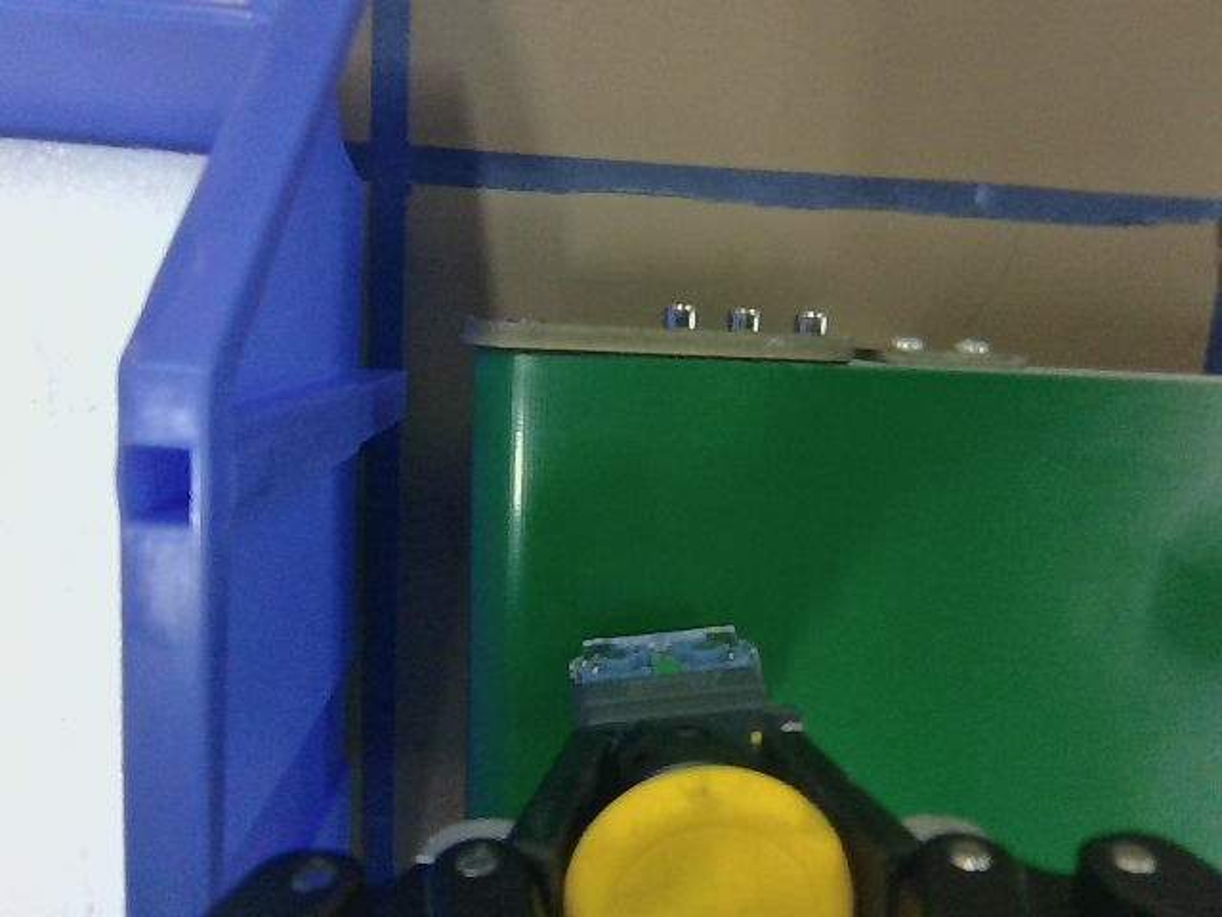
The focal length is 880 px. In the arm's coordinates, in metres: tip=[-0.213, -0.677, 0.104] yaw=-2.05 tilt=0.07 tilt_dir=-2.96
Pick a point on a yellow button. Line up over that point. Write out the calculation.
Yellow button: pixel (711, 839)
Going straight down, the gripper lands at: (684, 778)
Error right in the image ~ 0.000 m
Error up in the image ~ 0.010 m, ignoring height (the point only appears below the landing spot because of the viewpoint)
Image right, in the arm's axes = (cos(yaw), sin(yaw)) = (cos(-2.05), sin(-2.05)) = (-0.461, -0.887)
Image up, in the arm's axes = (-sin(yaw), cos(yaw)) = (0.887, -0.461)
Move = error right * image right + error up * image up = 0.000 * (-0.461, -0.887) + 0.010 * (0.887, -0.461) = (0.009, -0.005) m
New position = tip + move = (-0.213, -0.677) + (0.009, -0.005) = (-0.204, -0.682) m
Distance to move = sqrt(0.009**2 + (-0.005)**2) = 0.010 m
Already lined up (within 0.02 m)? 0.010 < 0.02, so yes
